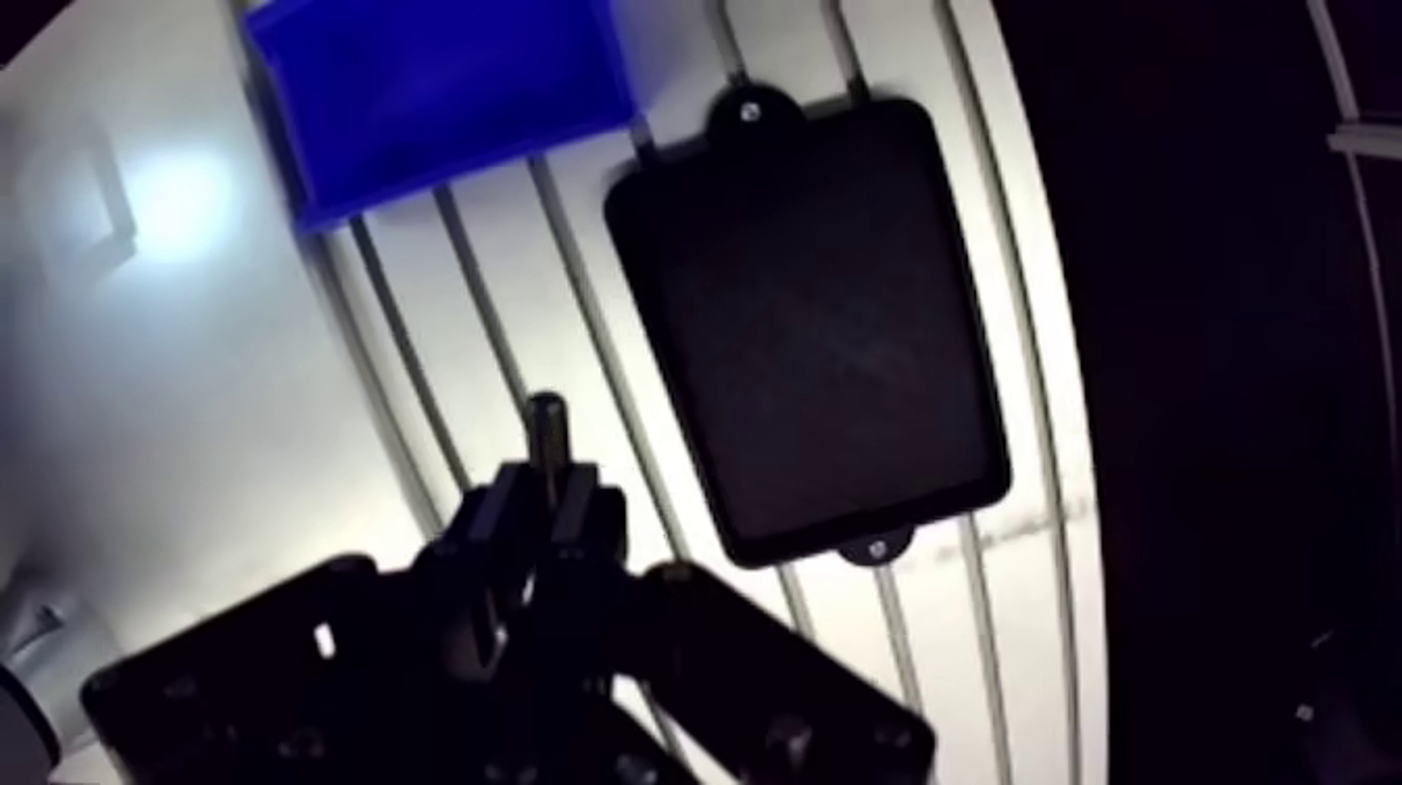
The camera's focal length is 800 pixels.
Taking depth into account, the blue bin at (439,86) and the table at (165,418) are 0.26 m apart.
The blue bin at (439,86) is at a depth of 0.34 m.
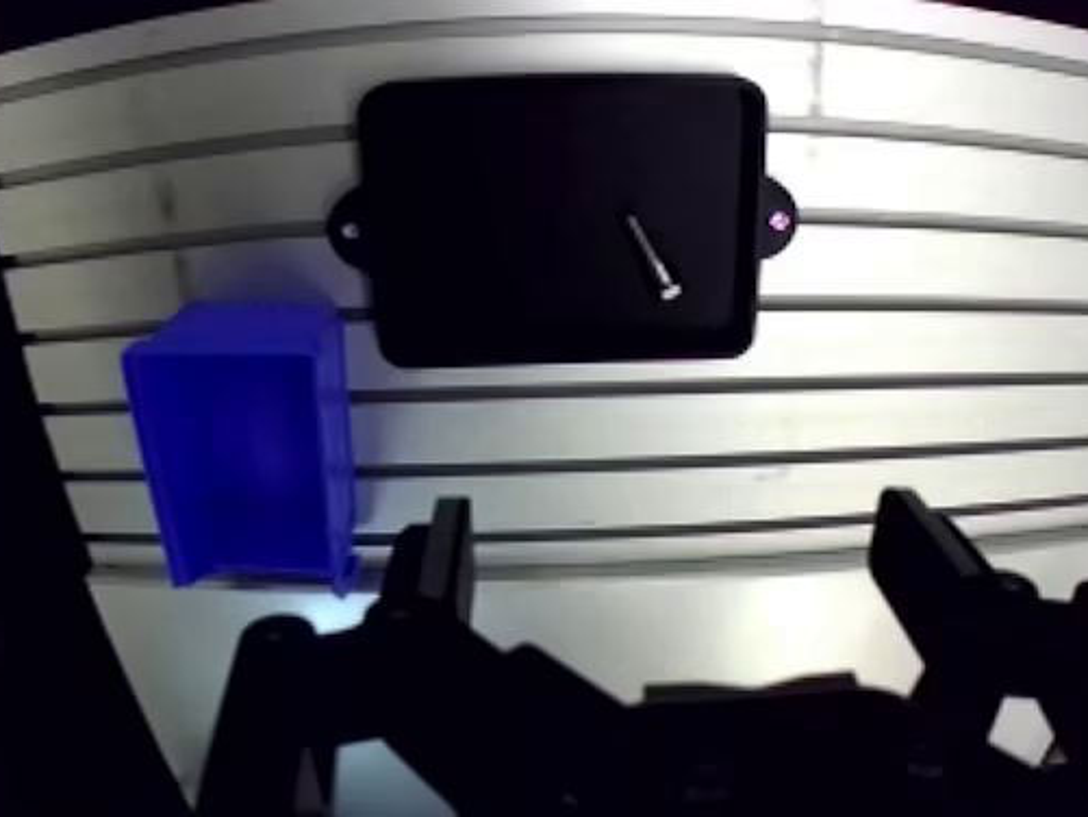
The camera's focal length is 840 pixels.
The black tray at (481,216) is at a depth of 0.41 m.
